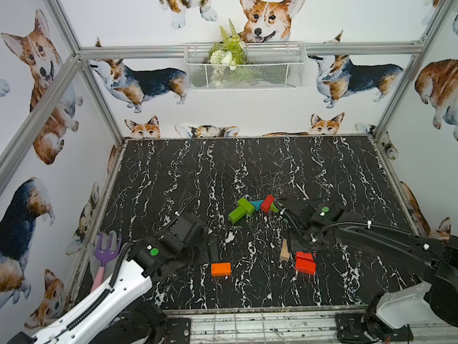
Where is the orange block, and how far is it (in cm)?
(218, 269), 85.1 cm
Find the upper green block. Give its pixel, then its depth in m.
(246, 205), 0.990 m
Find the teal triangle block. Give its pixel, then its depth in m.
(256, 204), 0.991 m
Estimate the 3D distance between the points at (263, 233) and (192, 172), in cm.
38.8
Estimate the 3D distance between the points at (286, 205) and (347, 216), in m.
0.138
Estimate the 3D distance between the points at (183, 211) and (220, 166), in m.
0.542
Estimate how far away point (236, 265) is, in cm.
87.4
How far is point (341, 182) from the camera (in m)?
1.089
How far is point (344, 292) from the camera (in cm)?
82.5
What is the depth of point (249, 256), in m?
0.895
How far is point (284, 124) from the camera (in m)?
1.245
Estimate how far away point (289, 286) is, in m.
0.834
